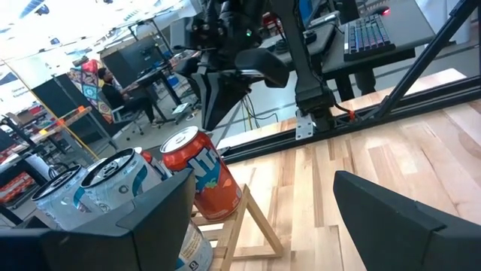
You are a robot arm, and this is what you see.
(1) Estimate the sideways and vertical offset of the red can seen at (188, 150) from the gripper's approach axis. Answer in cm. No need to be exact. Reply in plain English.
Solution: The alignment correction needed for the red can seen at (188, 150) in the end effector's frame is 7 cm to the left and 6 cm down.
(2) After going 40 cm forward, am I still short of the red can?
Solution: no
